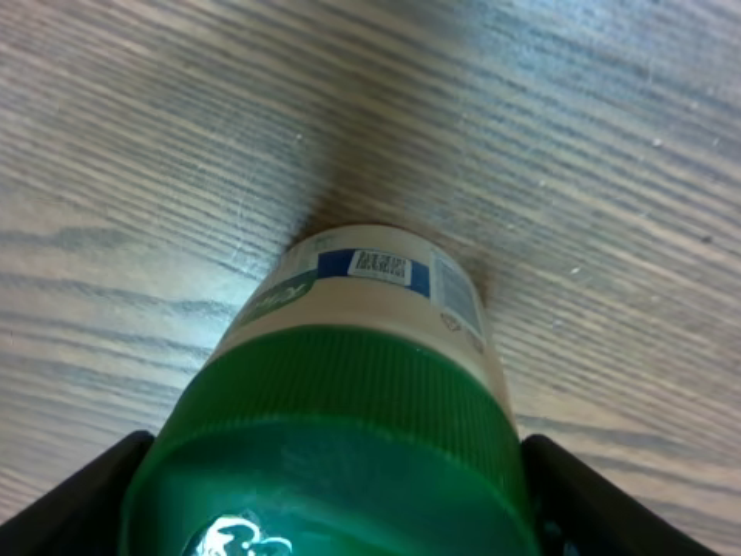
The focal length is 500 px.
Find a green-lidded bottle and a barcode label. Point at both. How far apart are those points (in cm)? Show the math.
Green-lidded bottle: pixel (335, 450), depth ≈ 6.6 cm
Barcode label: pixel (377, 264), depth ≈ 11.1 cm
Offset across the image ≈ 2.7 cm
Depth offset = 11.1 − 6.6 = 4.5 cm
Distance = √(offset across the image² + depth offset²) = √(2.7² + 4.5²) = 5.2 cm
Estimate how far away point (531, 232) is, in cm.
13.7
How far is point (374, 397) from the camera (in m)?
0.071
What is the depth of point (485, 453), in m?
0.072
